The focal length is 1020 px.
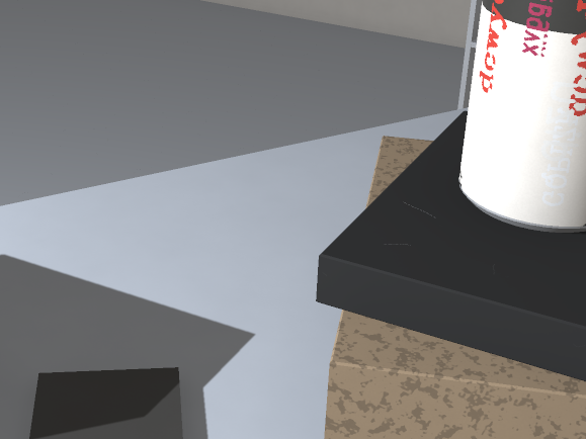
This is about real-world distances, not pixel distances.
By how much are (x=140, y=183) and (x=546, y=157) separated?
30.4cm

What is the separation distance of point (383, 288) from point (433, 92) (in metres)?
2.506

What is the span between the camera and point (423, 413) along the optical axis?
1.248ft

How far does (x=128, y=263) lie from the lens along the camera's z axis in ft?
1.807

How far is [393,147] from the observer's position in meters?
0.562

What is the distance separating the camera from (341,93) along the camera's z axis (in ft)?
9.214

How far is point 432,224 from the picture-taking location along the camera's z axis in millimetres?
431

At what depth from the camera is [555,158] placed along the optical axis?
41.0 centimetres

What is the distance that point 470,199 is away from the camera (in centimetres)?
44.4

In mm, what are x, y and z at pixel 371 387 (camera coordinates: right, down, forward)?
(29, 63, 379)

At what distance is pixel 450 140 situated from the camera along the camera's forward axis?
20.26 inches

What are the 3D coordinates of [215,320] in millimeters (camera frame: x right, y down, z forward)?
(-39, 50, 505)

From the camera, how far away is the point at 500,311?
37.7 cm

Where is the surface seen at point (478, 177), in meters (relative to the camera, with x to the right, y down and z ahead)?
(0.079, -0.018, 0.435)
